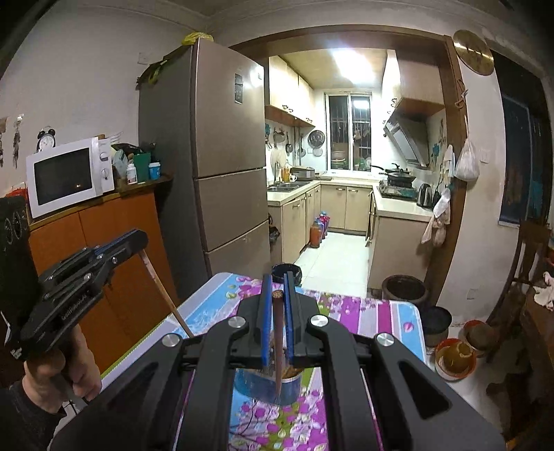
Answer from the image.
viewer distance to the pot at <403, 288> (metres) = 1.4
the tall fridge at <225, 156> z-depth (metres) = 1.0
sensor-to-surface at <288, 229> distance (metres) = 2.0
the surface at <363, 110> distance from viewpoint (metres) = 2.9
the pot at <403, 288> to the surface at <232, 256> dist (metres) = 1.3
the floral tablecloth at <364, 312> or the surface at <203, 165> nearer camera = floral tablecloth at <364, 312>
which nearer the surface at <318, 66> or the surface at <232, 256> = surface at <232, 256>
